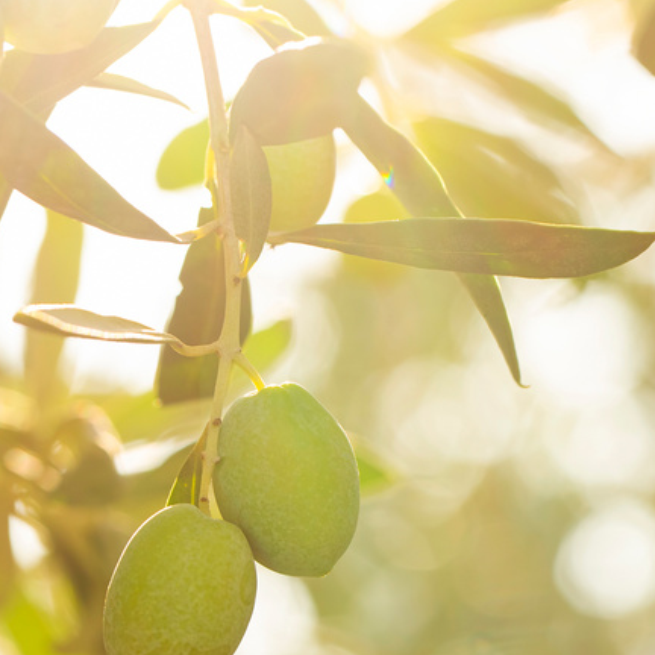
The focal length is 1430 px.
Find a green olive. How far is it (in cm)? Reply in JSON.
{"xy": [178, 602], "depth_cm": 16.4}
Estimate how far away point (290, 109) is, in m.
0.176
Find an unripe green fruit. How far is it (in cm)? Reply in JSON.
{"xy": [287, 479], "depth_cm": 17.3}
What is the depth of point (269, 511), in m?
0.173
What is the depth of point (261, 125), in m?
0.176
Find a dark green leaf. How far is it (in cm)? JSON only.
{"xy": [481, 246], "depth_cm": 18.0}
